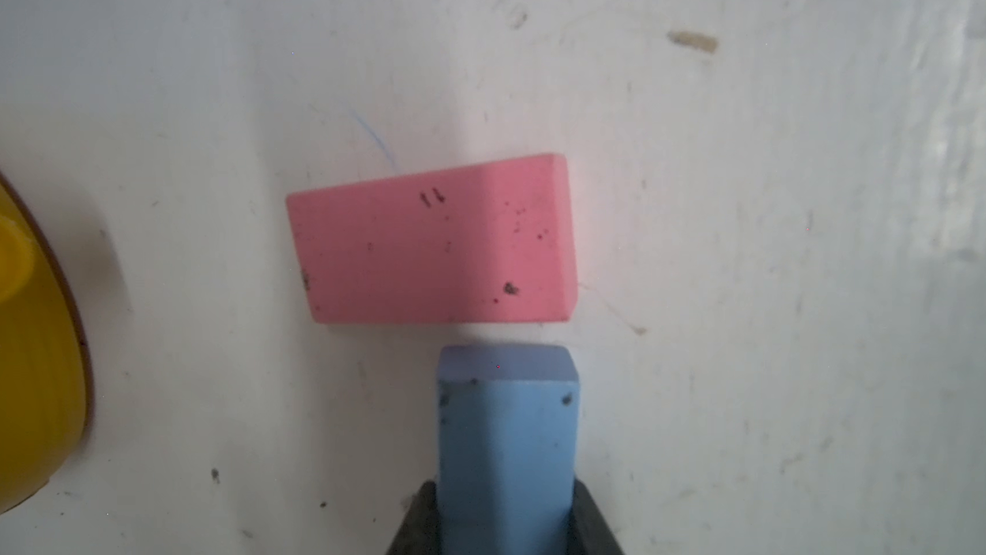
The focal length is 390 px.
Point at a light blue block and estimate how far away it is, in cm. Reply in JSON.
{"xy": [508, 442], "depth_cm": 7.9}
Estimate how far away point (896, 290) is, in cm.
6.6
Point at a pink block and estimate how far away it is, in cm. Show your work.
Pixel: (436, 242)
Endpoints: (425, 172), (440, 323)
Span in pixels = sqrt((440 - 425)^2 + (323 - 172)^2) = 152 px
Physical span ≈ 2.8 cm
Depth = focal length * physical span / span in pixels = 390 * 2.8 / 152 = 7.2 cm
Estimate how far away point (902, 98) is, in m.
0.06
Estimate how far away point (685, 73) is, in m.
0.07
